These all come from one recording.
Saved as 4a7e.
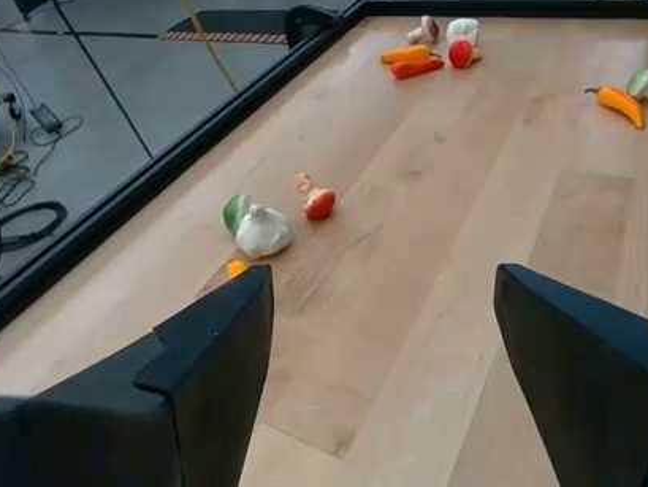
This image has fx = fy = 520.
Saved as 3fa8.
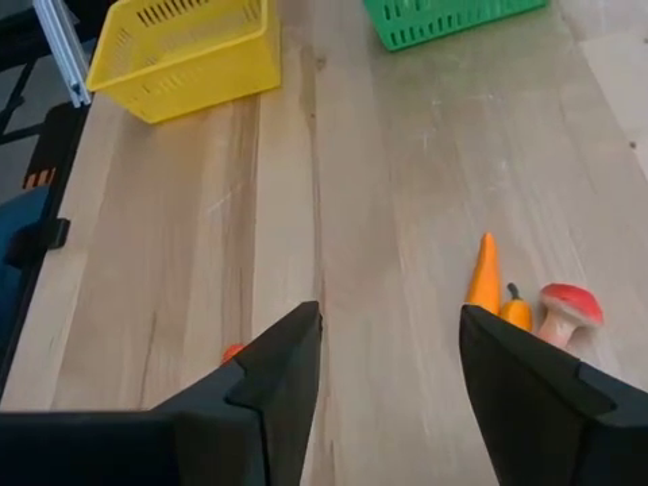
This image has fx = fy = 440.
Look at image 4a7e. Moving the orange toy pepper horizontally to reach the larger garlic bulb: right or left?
Left
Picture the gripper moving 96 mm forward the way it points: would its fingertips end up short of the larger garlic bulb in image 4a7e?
Yep
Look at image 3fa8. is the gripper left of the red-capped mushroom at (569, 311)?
Yep
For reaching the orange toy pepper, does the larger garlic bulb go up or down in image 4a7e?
Up
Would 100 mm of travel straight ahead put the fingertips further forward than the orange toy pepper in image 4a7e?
Nope
